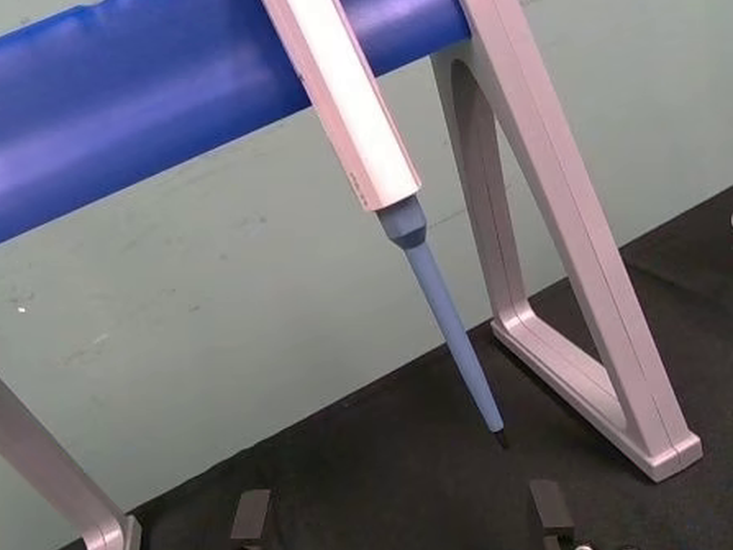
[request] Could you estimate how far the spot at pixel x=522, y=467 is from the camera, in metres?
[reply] 0.308 m
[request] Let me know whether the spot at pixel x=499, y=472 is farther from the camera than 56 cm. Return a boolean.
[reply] False
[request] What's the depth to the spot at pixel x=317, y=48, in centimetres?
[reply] 22.1 cm
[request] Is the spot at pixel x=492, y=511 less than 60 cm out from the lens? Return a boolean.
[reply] True
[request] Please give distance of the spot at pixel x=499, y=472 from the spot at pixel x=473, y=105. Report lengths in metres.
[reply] 0.174 m
